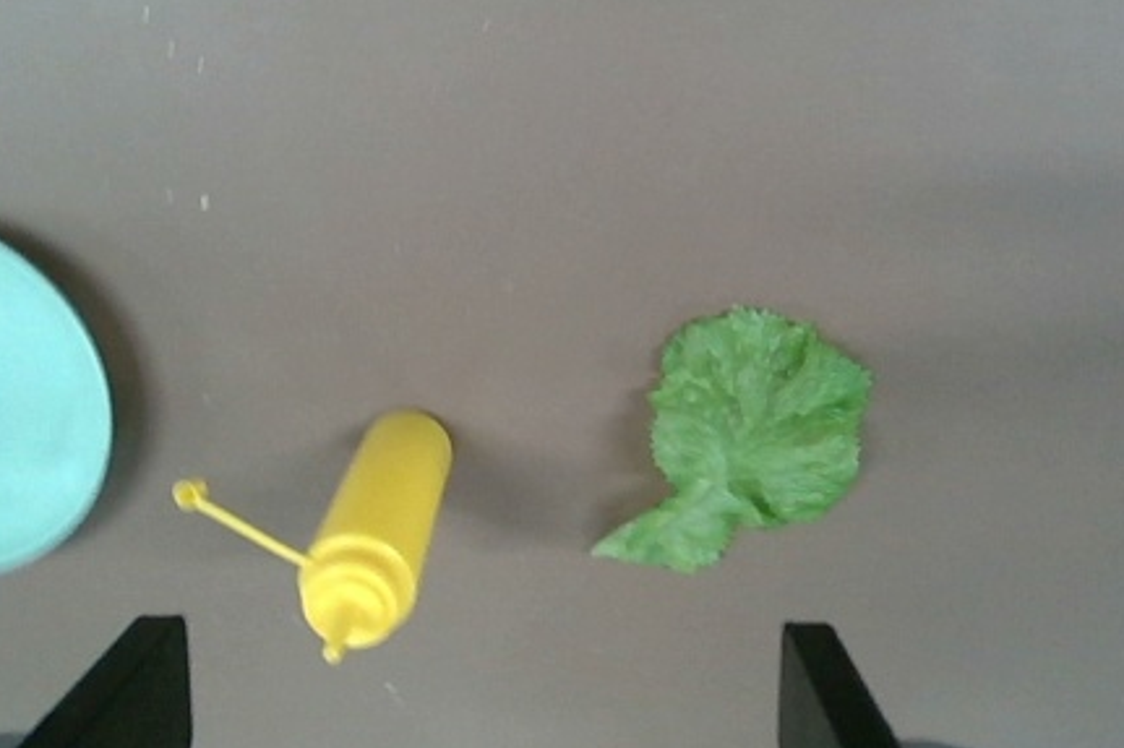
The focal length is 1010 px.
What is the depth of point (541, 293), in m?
0.52
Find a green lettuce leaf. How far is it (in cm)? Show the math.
Position in the image: (760, 402)
Edges: (706, 567), (792, 321)
Size in pixels = √((792 - 706)² + (567 - 321)²) = 261 px
Real size ≈ 14.3 cm
Distance = focal length × real size / size in pixels = 1010 × 14.3 / 261 = 55.3 cm
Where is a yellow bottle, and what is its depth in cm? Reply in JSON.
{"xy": [361, 566], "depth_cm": 39.6}
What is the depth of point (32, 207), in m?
0.52
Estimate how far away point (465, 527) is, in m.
0.55
